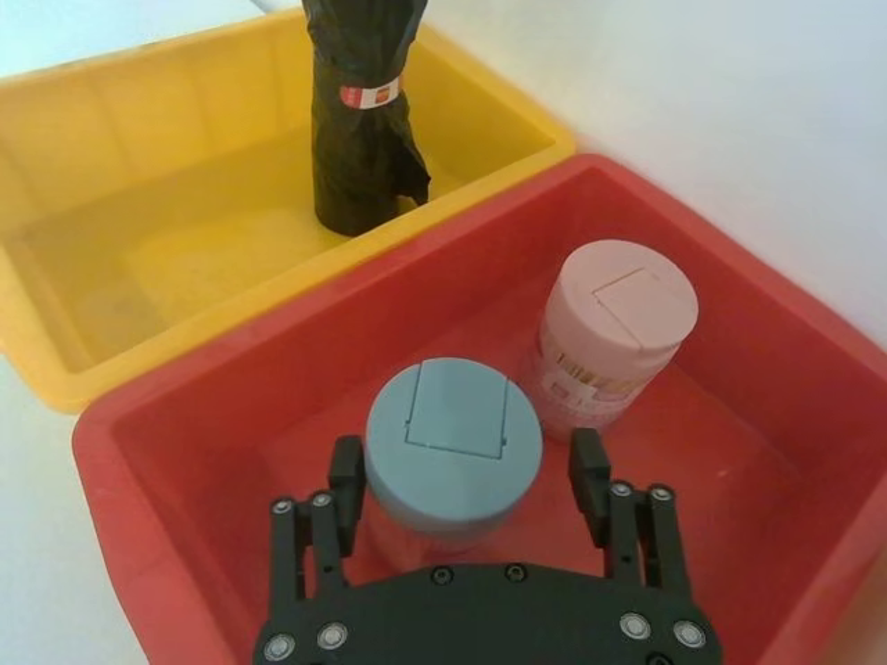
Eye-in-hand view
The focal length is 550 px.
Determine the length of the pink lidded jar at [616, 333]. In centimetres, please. 7.6 centimeters
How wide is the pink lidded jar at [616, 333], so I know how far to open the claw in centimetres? 4.6 centimeters
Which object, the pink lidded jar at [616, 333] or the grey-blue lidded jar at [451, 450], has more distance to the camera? the pink lidded jar
